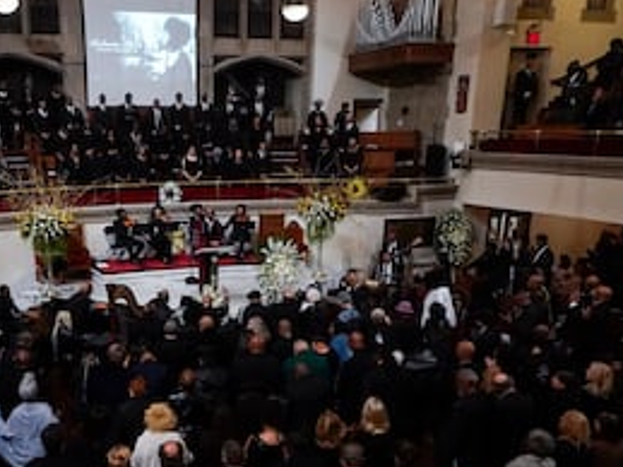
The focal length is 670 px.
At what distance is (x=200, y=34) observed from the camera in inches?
643

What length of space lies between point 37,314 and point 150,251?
469 cm

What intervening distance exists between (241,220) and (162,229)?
1.56 metres

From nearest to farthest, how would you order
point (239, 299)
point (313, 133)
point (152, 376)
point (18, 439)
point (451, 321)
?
point (18, 439) < point (152, 376) < point (451, 321) < point (239, 299) < point (313, 133)

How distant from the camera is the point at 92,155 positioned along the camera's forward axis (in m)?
12.4

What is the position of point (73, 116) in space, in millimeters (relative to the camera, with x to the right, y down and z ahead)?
(-4752, -2317, 13121)

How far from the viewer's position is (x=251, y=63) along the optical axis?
698 inches

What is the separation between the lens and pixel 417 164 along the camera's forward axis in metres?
15.0

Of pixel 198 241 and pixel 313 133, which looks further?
pixel 313 133

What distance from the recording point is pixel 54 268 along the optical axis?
10491mm

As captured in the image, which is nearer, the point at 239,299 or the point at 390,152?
the point at 239,299

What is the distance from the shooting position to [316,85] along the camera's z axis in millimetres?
17531

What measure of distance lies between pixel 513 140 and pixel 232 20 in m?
7.39

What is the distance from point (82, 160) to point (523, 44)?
9.08 meters

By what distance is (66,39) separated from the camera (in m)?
15.0

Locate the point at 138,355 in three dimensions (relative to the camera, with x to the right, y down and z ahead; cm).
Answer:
(-148, 103, 551)

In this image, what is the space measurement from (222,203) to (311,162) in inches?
103

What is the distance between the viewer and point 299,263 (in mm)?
11610

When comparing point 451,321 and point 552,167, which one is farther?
point 552,167

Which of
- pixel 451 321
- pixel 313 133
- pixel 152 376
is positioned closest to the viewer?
pixel 152 376

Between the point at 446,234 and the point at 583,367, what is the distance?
6.76 m

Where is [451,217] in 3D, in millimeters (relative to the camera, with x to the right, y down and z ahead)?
(2656, -240, 14226)

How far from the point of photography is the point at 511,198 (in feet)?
44.0
